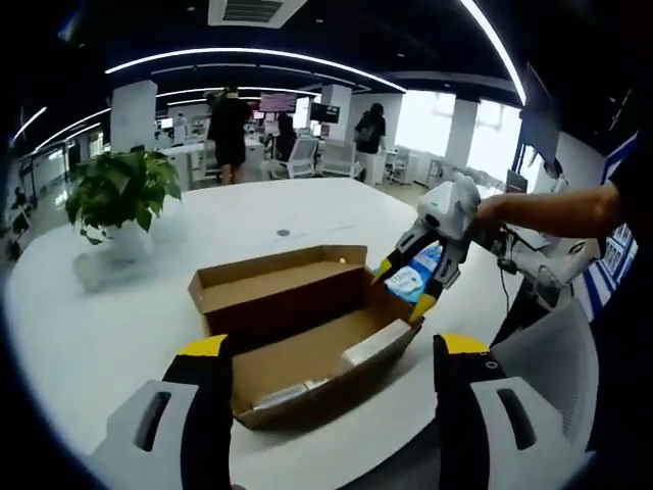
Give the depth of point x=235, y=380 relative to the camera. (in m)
0.246

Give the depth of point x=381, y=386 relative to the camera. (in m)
0.275

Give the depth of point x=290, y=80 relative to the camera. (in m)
5.214

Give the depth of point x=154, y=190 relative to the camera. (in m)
0.403

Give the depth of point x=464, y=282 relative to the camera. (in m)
0.533

